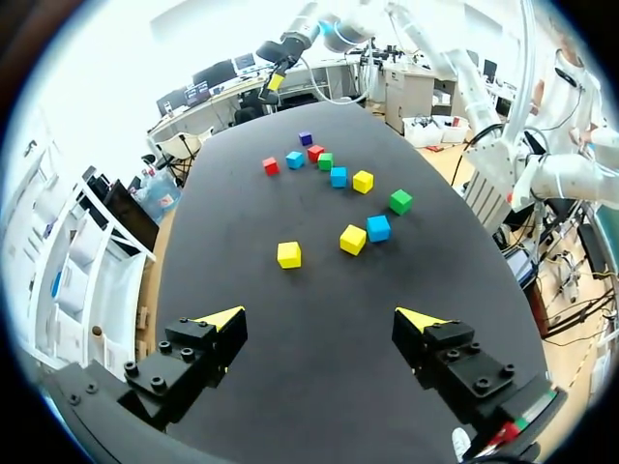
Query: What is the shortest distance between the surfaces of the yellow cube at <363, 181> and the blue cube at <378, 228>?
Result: 3.2 inches
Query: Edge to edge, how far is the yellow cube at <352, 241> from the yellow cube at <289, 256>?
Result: 2.4 inches
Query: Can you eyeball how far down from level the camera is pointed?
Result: 52°
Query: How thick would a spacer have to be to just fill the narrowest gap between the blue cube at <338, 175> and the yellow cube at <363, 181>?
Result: 0.5 inches
